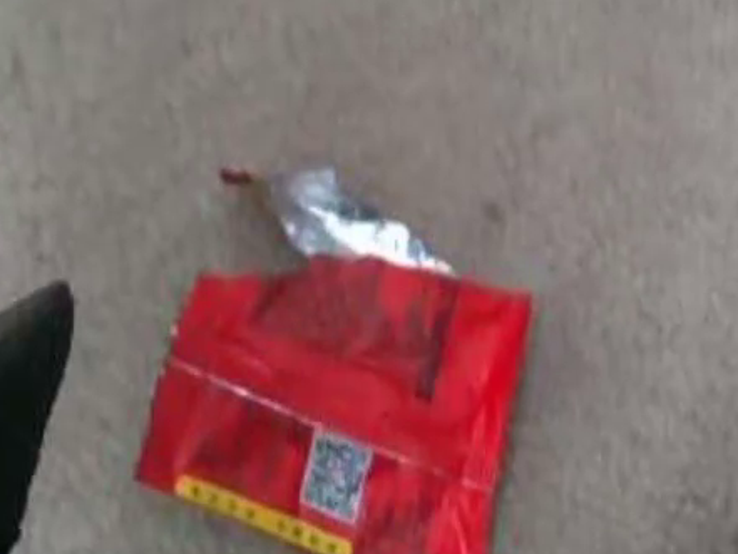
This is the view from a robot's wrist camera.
Less than 7.2 cm from the camera: is that where the point at 733,549 is?

No

Let me know the depth of the point at 643,243. Answer in centimetres.

17.6 cm

Is the point at 665,61 less than 40 cm from the camera?

Yes

From the viewpoint of this shot, is the point at 538,178 under 40 cm away?

Yes

